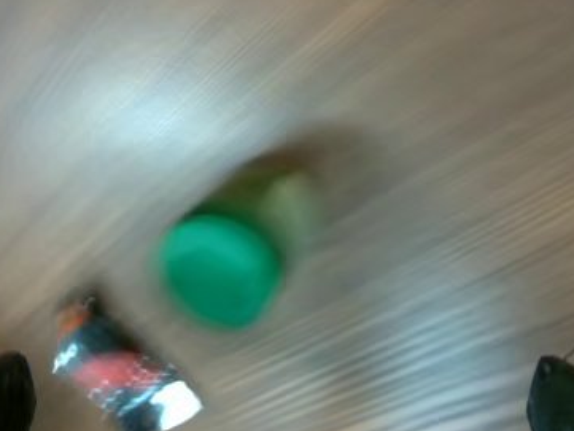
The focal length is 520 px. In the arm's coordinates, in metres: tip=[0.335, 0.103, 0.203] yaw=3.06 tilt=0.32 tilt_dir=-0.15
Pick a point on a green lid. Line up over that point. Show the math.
Green lid: pixel (217, 256)
Spot straight below the gripper: (408, 106)
Gap right in the picture ≈ -0.076 m
Gap up in the picture ≈ -0.060 m
Picture right, in the arm's axes = (cos(yaw), sin(yaw)) = (cos(3.06), sin(3.06)) = (-0.997, 0.082)
Picture up, in the arm's axes = (-sin(yaw), cos(yaw)) = (-0.082, -0.997)
Move = gap right × picture right + gap up × picture up = -0.076 × (-0.997, 0.082) + (-0.060) × (-0.082, -0.997) = (0.081, 0.054) m
New position = tip + move = (0.335, 0.103) + (0.081, 0.054) = (0.416, 0.157) m
Distance to move = √(0.081² + 0.054²) = 0.097 m
Lined up before moving (within 0.02 m)? 0.097 ≥ 0.02, so no
